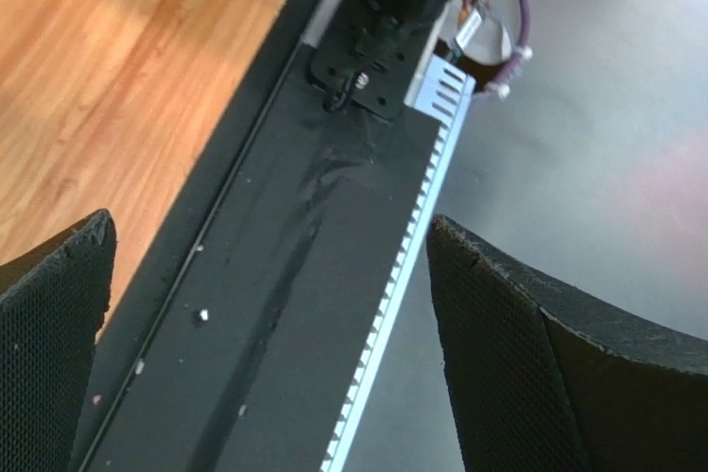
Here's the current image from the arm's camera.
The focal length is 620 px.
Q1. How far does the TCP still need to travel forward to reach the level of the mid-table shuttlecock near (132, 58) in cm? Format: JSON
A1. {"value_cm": null}

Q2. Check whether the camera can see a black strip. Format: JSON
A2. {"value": true}

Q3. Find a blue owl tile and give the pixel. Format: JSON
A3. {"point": null}

